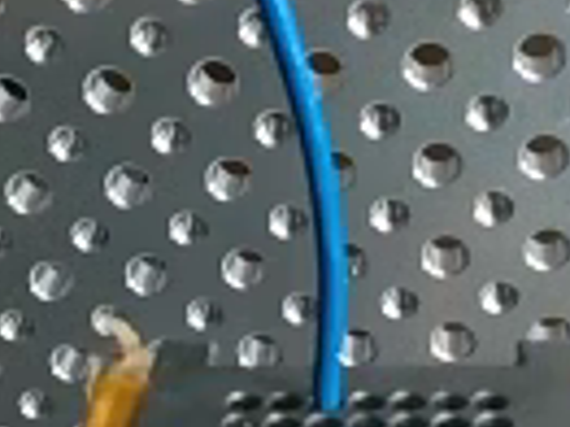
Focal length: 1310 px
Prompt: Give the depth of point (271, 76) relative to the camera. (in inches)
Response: 9.5 inches

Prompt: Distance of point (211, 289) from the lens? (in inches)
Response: 10.4 inches

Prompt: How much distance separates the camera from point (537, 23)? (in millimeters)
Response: 232 millimeters

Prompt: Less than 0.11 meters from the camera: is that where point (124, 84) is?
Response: nope

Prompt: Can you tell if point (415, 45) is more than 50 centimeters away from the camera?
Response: nope

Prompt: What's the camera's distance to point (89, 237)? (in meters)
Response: 0.265 meters

